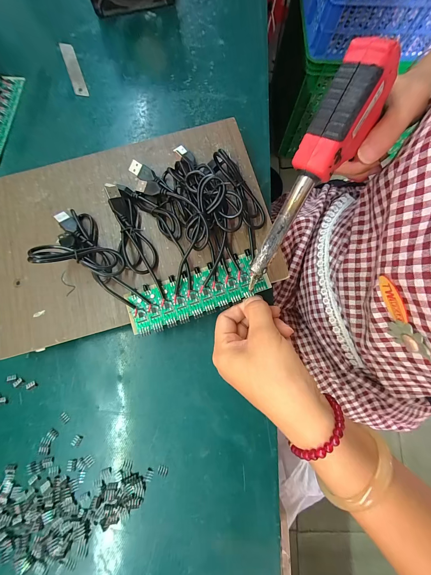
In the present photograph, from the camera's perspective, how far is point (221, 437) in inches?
9.27

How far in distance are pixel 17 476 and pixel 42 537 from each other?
60 mm

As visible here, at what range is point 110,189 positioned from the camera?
23.7 cm

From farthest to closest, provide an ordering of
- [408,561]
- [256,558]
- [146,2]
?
[146,2] → [256,558] → [408,561]

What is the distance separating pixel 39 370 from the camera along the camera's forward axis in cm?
25.6

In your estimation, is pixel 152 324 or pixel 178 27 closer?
pixel 152 324

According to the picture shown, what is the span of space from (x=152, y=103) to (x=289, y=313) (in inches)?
14.06

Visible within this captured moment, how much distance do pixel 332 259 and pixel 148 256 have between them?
0.750 ft

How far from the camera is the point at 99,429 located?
9.55 inches

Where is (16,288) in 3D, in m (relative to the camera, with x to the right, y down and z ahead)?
(-0.204, 0.001, 0.241)

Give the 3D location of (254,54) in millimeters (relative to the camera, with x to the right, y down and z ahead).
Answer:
(55, -331, 335)

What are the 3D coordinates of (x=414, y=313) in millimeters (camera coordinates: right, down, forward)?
(150, 19, 176)

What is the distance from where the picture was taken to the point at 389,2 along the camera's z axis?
2.006 ft

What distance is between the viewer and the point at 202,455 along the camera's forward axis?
0.769ft

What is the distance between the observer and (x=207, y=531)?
221 millimetres

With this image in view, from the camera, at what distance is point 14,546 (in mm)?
222

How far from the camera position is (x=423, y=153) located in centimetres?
16.7

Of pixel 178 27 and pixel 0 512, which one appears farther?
pixel 178 27

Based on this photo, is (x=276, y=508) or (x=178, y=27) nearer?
(x=276, y=508)

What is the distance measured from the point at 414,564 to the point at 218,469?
148mm

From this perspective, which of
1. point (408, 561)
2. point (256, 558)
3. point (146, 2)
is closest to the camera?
point (408, 561)

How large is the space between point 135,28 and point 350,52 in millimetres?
374

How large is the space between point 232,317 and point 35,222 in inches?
9.27
